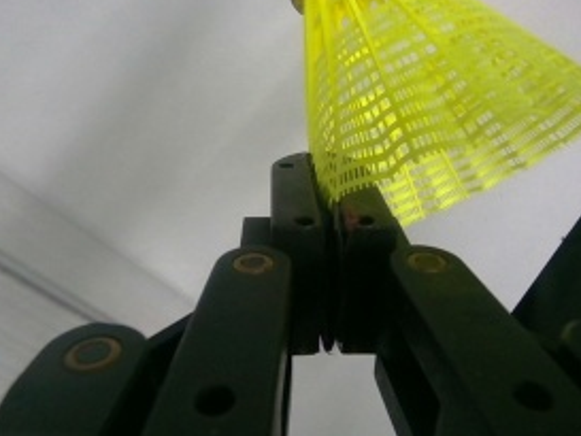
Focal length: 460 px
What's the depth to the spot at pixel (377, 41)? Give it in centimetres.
Roughly 9.6cm.

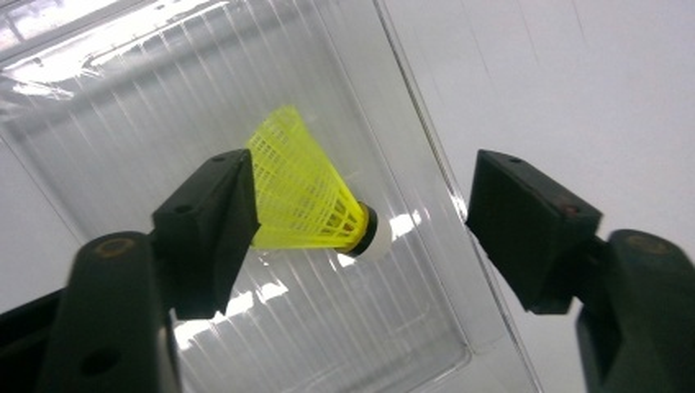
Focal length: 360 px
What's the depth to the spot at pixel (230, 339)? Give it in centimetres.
Roughly 19.2cm.

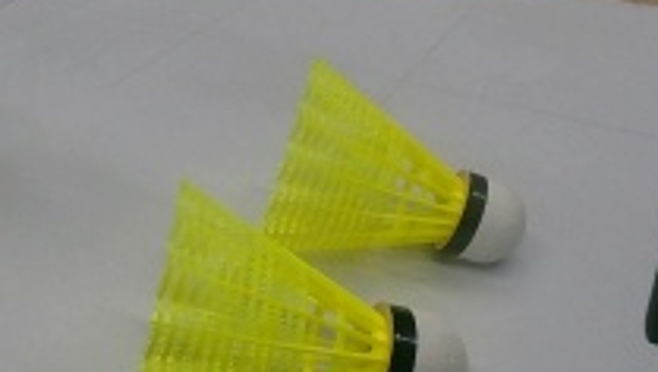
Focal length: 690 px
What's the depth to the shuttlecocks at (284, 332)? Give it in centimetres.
Roughly 15.1cm.

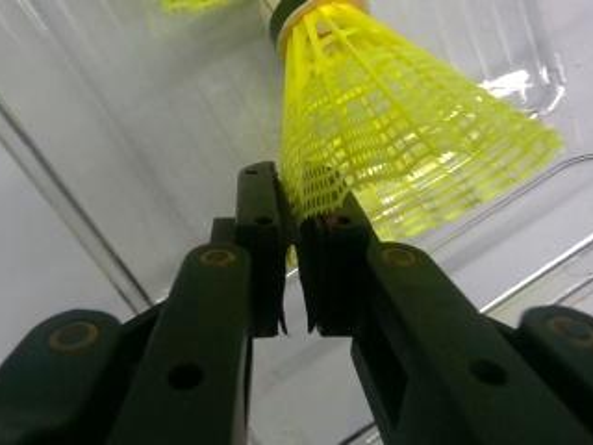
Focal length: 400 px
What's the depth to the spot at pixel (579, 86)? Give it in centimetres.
Roughly 16.9cm.

